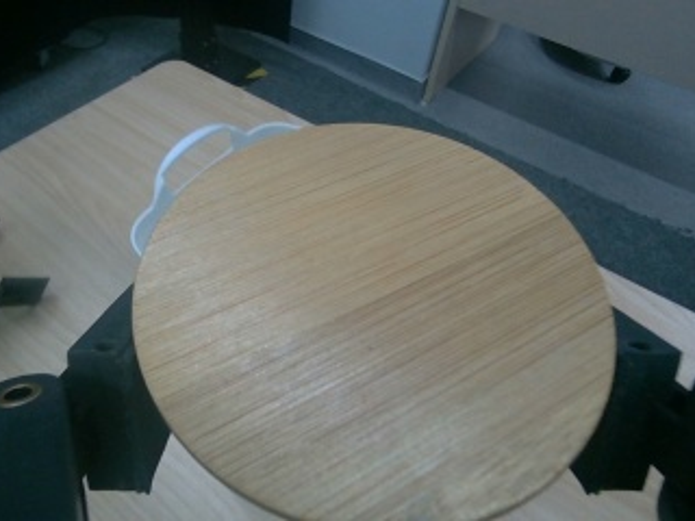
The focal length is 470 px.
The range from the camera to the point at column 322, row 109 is 156 cm.
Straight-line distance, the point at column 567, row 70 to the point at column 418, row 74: 67 cm.
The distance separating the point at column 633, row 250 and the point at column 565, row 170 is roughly 32 cm.
